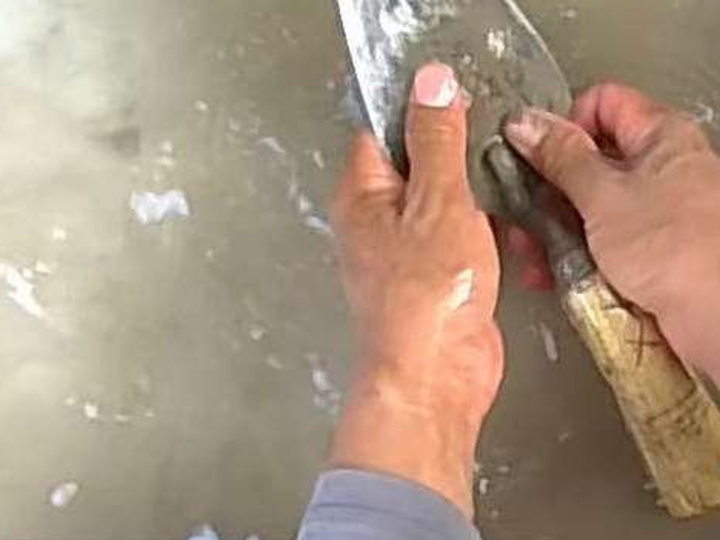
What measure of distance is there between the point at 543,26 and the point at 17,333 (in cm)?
28.8

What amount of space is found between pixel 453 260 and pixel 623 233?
6.8cm

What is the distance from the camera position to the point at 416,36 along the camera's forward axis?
0.486 m

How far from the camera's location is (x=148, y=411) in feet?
1.939

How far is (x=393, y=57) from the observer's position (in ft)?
1.595

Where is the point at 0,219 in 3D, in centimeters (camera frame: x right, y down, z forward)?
(-16.1, -2.4, 59.7)

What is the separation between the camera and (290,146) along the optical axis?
551mm

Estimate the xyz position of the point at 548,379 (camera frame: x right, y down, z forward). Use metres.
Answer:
(0.090, 0.052, 0.539)

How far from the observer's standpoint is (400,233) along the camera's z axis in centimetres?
45.5

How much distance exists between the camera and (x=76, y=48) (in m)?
0.593

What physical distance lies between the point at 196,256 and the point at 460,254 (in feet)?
0.559

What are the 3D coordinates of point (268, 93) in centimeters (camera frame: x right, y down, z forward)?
(-3.8, -8.2, 55.2)

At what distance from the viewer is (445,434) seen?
17.23 inches

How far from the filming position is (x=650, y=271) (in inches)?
17.05

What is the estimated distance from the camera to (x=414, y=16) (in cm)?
48.4
